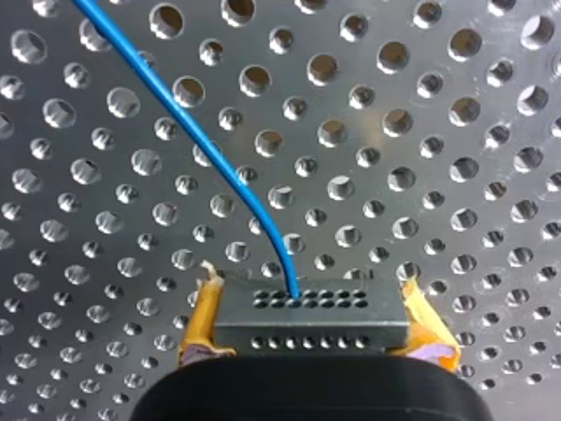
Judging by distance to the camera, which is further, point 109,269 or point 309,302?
point 109,269

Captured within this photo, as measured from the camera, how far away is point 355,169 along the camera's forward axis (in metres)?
0.171

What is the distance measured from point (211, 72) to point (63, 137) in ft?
0.169

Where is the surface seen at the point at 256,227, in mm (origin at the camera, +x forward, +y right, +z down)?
(187, -8, 6)

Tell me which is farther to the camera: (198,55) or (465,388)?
(198,55)

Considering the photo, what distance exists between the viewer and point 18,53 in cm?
15.4

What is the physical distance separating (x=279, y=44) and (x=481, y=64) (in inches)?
2.29

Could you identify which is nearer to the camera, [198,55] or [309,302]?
[309,302]

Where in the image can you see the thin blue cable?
[191,132]

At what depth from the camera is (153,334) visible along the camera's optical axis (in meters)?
0.214

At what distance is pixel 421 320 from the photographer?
4.53 inches

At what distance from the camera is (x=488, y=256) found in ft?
0.620

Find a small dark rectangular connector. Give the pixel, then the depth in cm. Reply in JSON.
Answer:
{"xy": [314, 330], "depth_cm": 10.9}

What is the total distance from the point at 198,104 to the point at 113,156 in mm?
34

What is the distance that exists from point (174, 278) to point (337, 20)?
108 mm

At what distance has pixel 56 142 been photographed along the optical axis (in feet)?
0.553

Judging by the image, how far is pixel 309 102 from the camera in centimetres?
15.9

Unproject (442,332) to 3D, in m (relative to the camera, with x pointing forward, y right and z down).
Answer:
(0.114, 0.036, 0.027)

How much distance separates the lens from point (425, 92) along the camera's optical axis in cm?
15.7
